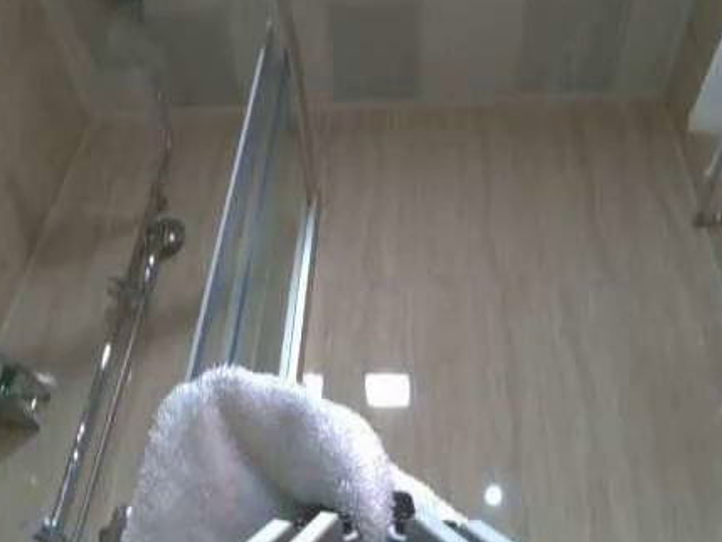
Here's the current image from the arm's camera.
Input: Report the depth value at the point at <704, 260>. Use a full sentence.
Output: From where the picture was taken, the point at <704, 260> is about 1.44m away.
Input: Which is closer: the point at <32, 509>, the point at <458, 47>? Use a full sentence.
Output: Of the point at <32, 509> and the point at <458, 47>, the one in front from the camera's view is the point at <32, 509>.
Input: How much more distant than the point at <524, 532> is the point at <638, 238>? Use a full sentence.
Output: The camera's distance to the point at <638, 238> is greater than its distance to the point at <524, 532> by 0.37m.
